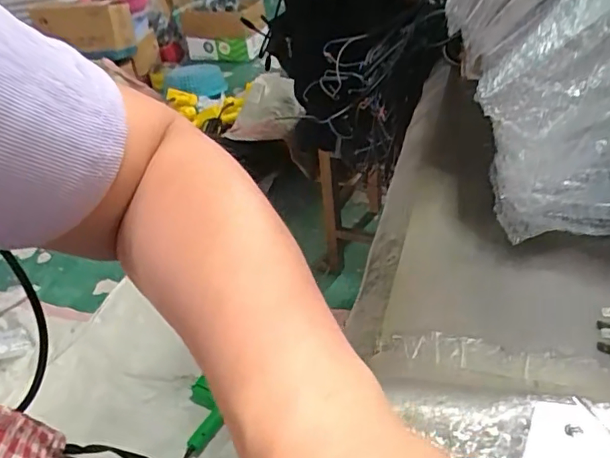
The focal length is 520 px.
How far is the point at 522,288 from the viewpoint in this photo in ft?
0.951

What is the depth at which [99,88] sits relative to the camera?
0.762ft

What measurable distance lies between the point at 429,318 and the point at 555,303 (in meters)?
0.070

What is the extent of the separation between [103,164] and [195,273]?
65 mm

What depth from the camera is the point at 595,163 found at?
304mm

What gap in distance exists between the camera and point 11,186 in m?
0.211

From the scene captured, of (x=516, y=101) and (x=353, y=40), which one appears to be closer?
(x=516, y=101)

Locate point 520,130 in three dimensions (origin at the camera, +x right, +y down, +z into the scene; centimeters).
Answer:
(12.7, -5.8, 30.1)

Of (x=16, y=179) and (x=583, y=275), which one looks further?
(x=583, y=275)

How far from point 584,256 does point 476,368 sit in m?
0.110

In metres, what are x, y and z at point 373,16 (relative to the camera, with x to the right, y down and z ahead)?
(0.100, -0.308, 0.754)

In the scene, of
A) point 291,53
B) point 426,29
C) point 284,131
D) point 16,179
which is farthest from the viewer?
point 284,131

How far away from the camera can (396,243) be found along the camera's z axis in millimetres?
345

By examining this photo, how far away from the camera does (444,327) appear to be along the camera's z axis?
276 mm

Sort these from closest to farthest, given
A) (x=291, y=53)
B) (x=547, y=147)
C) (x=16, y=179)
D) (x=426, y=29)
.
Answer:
(x=16, y=179), (x=547, y=147), (x=426, y=29), (x=291, y=53)

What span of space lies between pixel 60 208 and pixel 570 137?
27.3cm

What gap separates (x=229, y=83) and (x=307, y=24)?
1.645 m

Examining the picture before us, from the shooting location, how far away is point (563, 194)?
31.7 centimetres

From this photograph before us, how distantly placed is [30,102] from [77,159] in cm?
2.7

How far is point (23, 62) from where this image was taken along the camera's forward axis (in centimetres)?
20.6

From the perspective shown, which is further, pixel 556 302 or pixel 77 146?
pixel 556 302

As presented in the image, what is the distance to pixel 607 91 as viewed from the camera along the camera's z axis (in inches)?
10.91

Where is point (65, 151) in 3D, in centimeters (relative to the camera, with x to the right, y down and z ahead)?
(-9.7, -3.2, 21.8)
